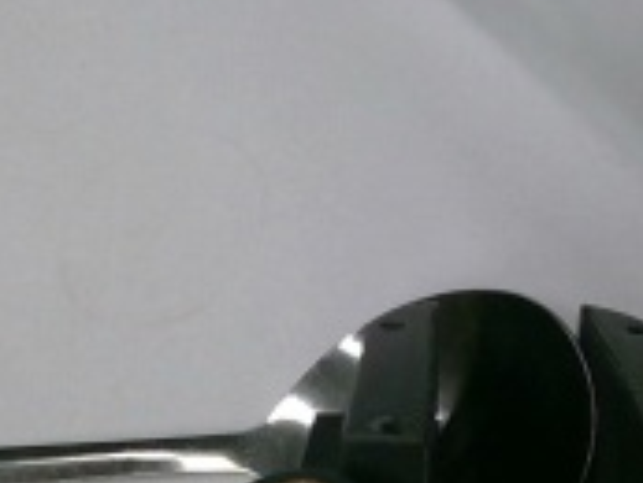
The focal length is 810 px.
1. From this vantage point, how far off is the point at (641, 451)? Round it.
0.07 metres
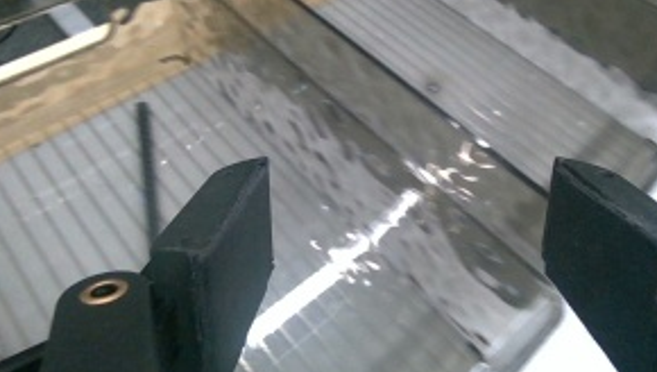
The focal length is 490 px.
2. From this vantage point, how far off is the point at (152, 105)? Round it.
0.29 metres
